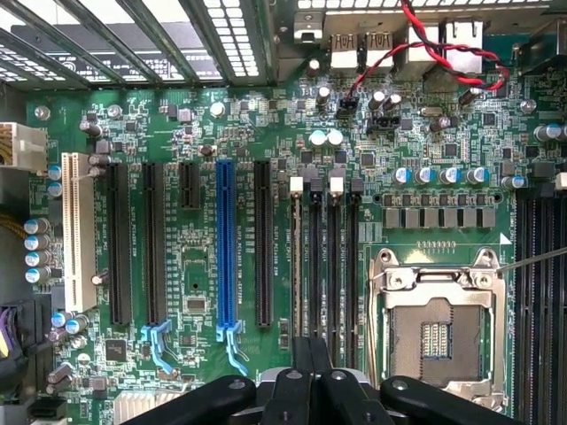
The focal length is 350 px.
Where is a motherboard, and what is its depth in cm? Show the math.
Position in the image: (229, 223)
Opposite edges: (36, 249), (517, 238)
Size in the image = sqrt((517 - 36)^2 + (249 - 238)^2) = 481 px
Real size ≈ 27.2 cm
Distance from the camera = focal length * real size / size in the image = 350 * 27.2 / 481 = 19.8 cm
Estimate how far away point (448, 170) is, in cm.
18.5
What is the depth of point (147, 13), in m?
0.123
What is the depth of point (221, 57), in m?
0.159
